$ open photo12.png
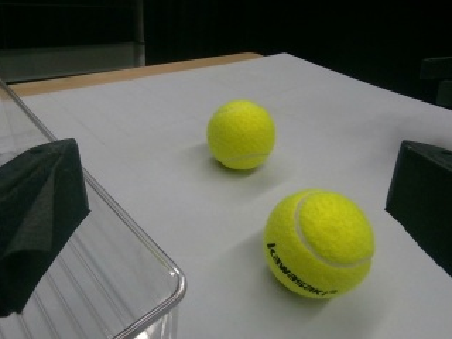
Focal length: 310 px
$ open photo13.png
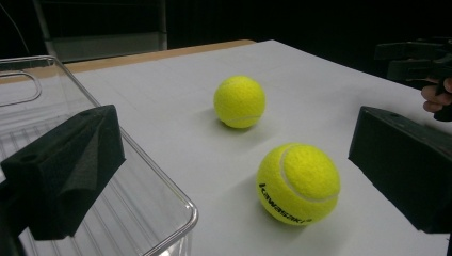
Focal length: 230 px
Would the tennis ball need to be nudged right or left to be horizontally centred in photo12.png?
left
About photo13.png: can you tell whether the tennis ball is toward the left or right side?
right
